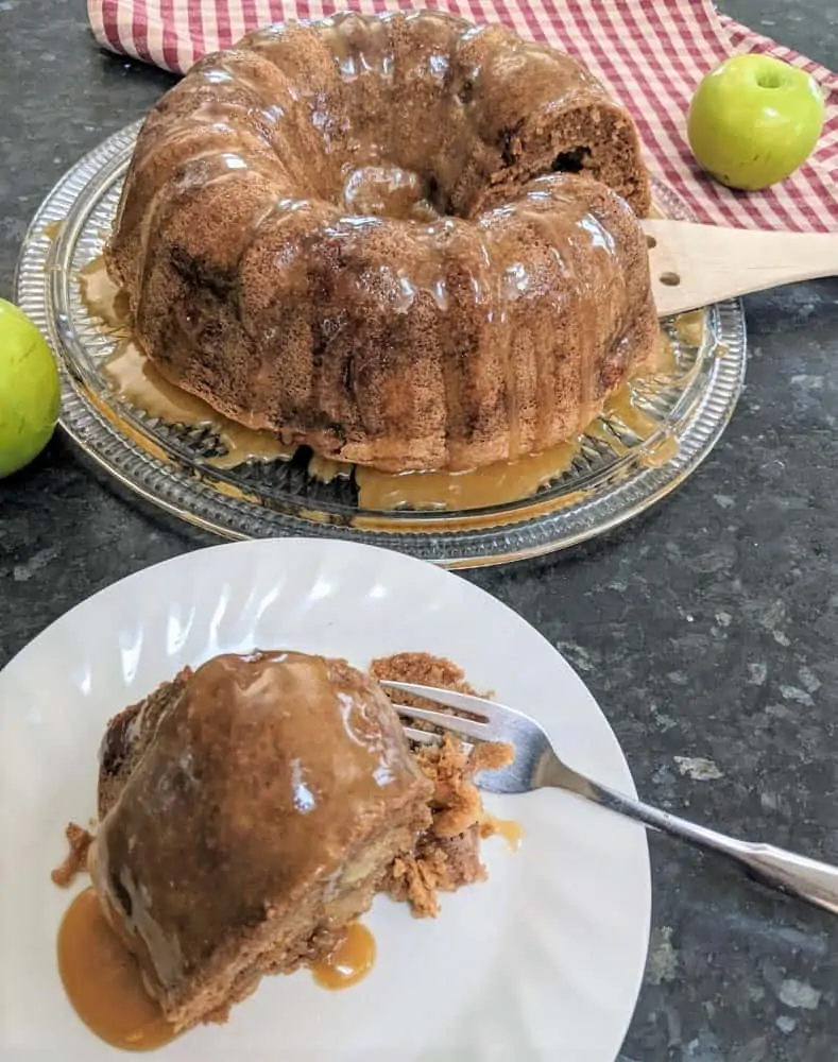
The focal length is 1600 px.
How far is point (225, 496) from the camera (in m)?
0.644
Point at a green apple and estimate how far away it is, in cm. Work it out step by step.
Position in the image: (754, 121)
Edge pixels: (699, 165), (811, 76)
Span in the image = sqrt((811 - 699)**2 + (165 - 76)**2) = 143 px
True span ~ 7.2 cm
Distance from the camera = focal length * true span / span in the image = 1600 * 7.2 / 143 = 80.6 cm
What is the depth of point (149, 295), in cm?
66.1
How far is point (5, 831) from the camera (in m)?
0.530
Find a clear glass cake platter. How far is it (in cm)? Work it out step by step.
Position in the image: (334, 500)
Edge pixels: (20, 304), (684, 474)
Span in the image = sqrt((684 - 20)**2 + (474 - 304)**2) = 685 px
True span ~ 28.4 cm
Distance from the camera = focal length * true span / span in the image = 1600 * 28.4 / 685 = 66.3 cm
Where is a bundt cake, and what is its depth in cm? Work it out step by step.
Position in the image: (390, 241)
Edge pixels: (122, 203), (645, 275)
Span in the image = sqrt((645 - 122)**2 + (275 - 203)**2) = 528 px
True span ~ 21.5 cm
Distance from the camera = focal length * true span / span in the image = 1600 * 21.5 / 528 = 65.2 cm
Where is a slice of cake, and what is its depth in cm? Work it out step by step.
Position in the image: (250, 821)
Edge pixels: (144, 980), (352, 668)
Span in the image = sqrt((352 - 144)**2 + (980 - 668)**2) = 375 px
True span ~ 11.6 cm
Distance from the camera = focal length * true span / span in the image = 1600 * 11.6 / 375 = 49.5 cm
